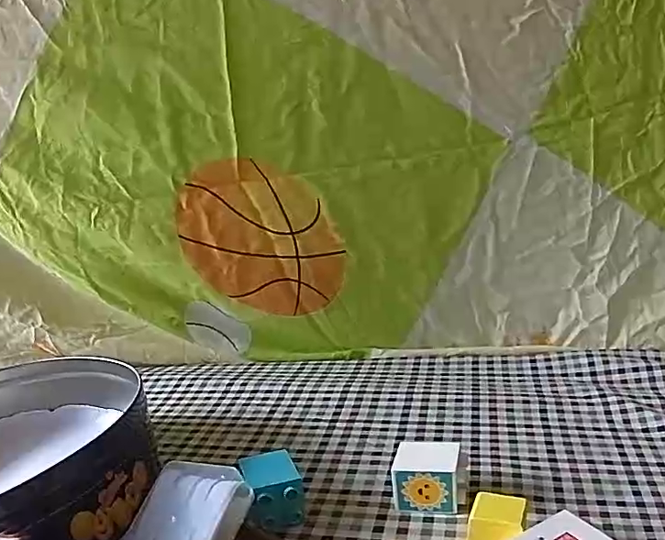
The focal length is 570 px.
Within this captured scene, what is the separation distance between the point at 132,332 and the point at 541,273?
42.5 cm

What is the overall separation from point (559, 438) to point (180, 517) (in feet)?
0.90

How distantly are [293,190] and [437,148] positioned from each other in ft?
0.44

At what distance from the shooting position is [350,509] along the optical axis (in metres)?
0.32

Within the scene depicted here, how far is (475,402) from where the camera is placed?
1.453 ft

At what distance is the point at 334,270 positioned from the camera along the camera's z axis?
52.6 centimetres

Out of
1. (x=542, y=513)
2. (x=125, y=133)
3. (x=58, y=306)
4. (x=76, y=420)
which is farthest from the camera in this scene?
(x=58, y=306)

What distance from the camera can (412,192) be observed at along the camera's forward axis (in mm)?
499

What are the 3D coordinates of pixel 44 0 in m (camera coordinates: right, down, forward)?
(-0.271, -0.296, 0.474)

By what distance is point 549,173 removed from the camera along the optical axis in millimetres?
480

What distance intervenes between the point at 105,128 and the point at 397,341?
351 mm

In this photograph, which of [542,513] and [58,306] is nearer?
[542,513]

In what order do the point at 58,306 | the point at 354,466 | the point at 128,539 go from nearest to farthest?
the point at 128,539 < the point at 354,466 < the point at 58,306

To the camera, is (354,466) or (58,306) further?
(58,306)

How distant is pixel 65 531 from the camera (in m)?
0.26

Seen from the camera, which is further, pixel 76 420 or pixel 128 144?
pixel 128 144

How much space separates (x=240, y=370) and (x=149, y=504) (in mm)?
281

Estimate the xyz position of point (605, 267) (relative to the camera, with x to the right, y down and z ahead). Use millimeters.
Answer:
(257, -16, 491)

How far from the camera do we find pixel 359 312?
0.54m

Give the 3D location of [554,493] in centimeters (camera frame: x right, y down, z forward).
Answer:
(14.2, 13.1, 31.3)

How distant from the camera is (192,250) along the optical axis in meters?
0.53

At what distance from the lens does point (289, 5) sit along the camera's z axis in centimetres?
46.5

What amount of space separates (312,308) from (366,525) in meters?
0.27
